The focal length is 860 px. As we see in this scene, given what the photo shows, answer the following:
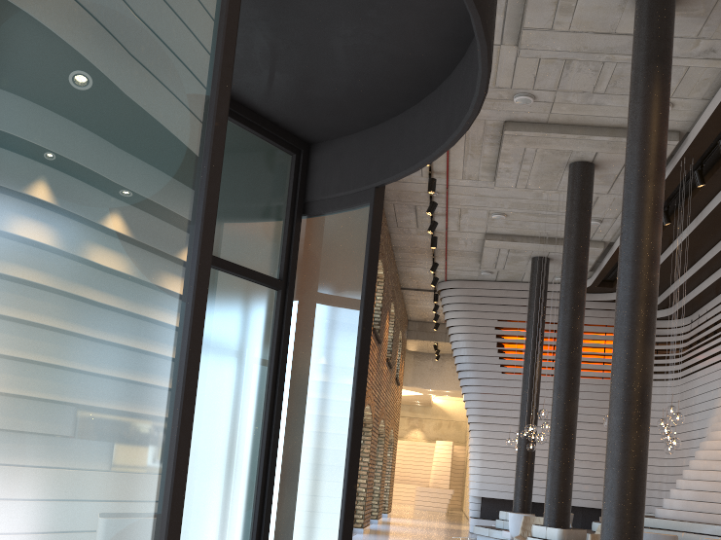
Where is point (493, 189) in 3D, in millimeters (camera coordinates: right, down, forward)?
(2244, -1338, 14683)

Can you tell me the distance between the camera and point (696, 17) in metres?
8.86

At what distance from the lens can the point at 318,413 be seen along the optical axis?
12.4 ft

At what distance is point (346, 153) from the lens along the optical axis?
13.1 ft

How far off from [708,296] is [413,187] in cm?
685

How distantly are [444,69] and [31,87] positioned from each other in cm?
216

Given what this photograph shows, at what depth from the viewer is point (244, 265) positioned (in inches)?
149

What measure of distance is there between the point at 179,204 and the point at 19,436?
447mm

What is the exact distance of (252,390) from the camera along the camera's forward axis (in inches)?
148

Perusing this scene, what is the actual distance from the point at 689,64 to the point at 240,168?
7.48 meters

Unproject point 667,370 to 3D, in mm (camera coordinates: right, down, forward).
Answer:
(6974, 2251, 19145)

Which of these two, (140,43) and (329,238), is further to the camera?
(329,238)

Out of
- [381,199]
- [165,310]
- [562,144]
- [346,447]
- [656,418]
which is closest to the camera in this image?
[165,310]

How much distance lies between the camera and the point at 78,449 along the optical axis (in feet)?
4.22

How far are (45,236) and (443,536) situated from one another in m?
17.9

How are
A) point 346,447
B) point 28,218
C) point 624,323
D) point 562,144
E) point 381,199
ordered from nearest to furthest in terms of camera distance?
point 28,218 < point 346,447 < point 381,199 < point 624,323 < point 562,144

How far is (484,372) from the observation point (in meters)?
20.7

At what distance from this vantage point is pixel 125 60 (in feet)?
4.68

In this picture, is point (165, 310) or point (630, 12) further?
point (630, 12)

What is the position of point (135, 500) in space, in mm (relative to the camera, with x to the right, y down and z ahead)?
(-354, 361, 1324)

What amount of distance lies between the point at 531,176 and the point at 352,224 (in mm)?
10084

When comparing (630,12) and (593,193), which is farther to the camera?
(593,193)

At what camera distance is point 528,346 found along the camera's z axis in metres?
17.5
